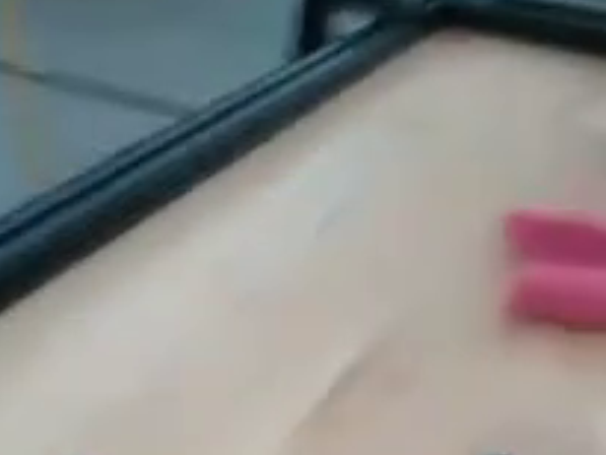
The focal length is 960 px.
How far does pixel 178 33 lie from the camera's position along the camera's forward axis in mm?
3503

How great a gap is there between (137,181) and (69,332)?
9.6cm

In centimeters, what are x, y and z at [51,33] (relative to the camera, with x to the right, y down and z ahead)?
(-89.5, -68.3, 340.0)

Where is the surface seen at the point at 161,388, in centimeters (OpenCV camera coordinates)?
(-4.4, 5.0, 29.1)

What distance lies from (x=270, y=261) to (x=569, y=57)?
1.229ft

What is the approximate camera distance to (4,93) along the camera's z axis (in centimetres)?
293.0

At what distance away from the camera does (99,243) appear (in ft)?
1.208

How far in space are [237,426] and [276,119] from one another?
0.804 ft

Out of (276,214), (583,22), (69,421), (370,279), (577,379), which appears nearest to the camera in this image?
(69,421)

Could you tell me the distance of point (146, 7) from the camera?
376.7cm

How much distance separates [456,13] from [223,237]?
0.379m

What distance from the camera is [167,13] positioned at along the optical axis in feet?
12.175

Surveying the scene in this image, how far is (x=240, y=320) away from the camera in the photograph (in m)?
0.332

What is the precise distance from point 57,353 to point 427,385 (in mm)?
119

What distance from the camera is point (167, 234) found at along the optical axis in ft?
1.262

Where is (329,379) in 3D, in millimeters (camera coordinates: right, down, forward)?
(8, 49, 307)

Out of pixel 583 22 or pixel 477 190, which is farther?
pixel 583 22

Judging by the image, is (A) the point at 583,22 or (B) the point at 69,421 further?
(A) the point at 583,22

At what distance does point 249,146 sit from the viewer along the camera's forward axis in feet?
1.546

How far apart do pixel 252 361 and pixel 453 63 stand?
37.4 centimetres

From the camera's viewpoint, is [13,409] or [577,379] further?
[577,379]

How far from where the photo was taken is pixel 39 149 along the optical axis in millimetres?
2579

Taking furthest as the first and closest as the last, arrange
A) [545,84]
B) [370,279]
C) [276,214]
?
[545,84], [276,214], [370,279]
